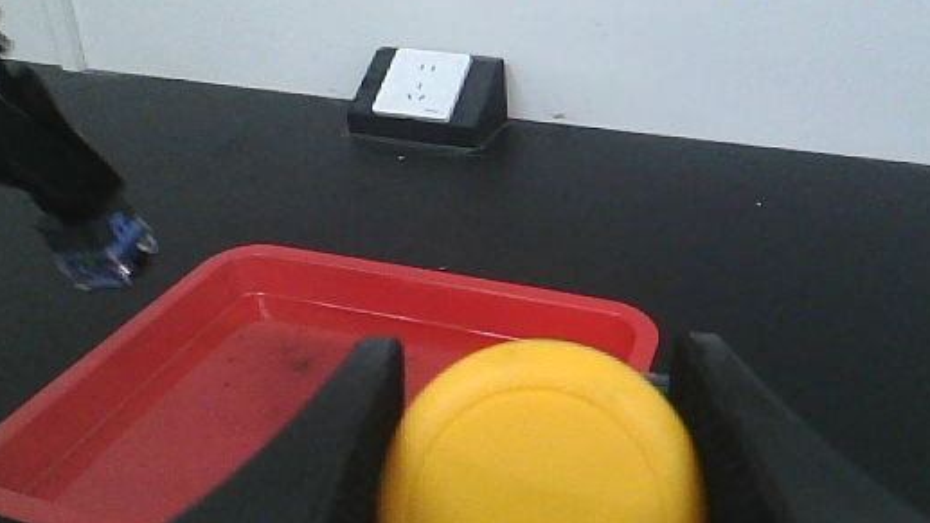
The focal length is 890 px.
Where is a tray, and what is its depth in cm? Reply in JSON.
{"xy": [191, 387], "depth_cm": 56.4}
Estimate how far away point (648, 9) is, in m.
0.873
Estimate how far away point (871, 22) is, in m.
0.812
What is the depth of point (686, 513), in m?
0.101
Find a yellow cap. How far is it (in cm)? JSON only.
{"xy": [544, 509], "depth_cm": 9.5}
